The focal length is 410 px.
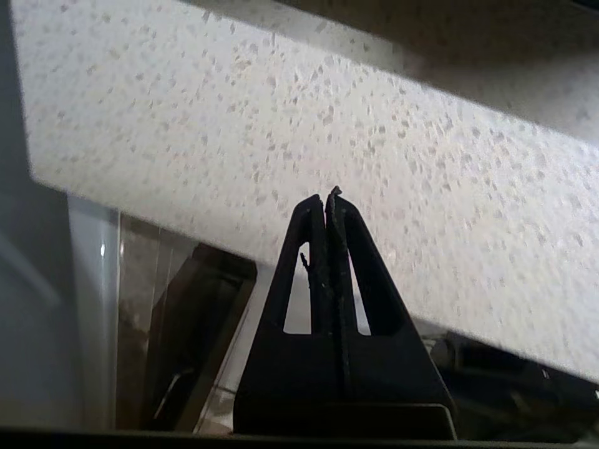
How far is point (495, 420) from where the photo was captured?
1.047ft

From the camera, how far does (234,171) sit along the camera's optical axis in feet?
0.712

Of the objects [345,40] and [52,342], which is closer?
[345,40]

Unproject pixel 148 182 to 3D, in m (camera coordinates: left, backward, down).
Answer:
(0.085, -0.230, -0.024)

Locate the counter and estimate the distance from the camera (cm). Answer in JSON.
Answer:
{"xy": [391, 156], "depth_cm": 19.8}

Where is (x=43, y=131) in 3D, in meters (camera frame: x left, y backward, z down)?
(0.141, -0.224, -0.051)

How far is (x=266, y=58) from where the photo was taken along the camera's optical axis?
184 millimetres

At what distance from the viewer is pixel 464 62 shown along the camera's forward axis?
17.1cm

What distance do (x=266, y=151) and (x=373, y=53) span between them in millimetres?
68

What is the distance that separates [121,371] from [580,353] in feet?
2.222

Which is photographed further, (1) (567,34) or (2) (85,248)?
(2) (85,248)

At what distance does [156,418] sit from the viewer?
800 mm

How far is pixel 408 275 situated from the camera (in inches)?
9.16

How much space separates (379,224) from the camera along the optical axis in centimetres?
21.8

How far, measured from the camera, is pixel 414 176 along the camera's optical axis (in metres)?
0.201

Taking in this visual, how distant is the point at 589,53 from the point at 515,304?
0.425 ft

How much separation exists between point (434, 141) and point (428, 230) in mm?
48
